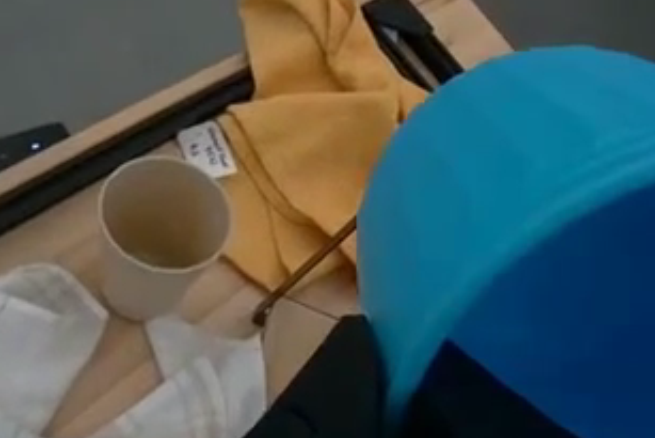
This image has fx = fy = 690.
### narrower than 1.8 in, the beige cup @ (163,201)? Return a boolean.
false

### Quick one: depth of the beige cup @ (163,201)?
460 mm

